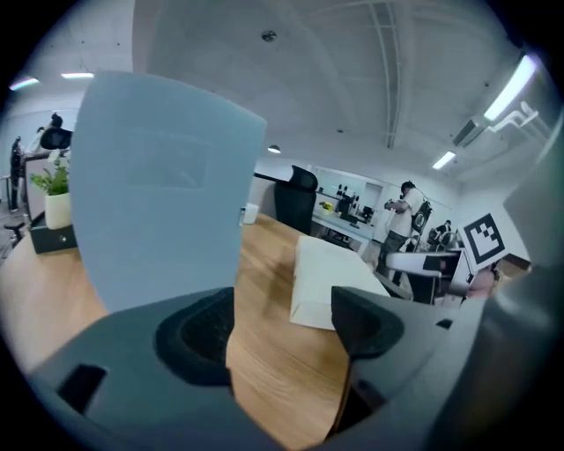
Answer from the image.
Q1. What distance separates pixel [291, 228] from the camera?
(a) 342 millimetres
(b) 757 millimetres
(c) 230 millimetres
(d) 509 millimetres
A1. (b)

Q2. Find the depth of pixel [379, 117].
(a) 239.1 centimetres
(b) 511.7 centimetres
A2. (a)

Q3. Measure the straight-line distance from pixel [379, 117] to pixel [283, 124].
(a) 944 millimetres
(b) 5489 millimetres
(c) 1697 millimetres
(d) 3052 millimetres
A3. (d)

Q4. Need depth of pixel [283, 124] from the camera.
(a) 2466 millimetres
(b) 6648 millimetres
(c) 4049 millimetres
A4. (c)

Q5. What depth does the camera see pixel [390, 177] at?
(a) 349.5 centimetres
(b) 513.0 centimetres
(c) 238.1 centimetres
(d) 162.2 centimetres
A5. (a)

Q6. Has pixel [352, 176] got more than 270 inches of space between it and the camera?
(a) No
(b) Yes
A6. (a)

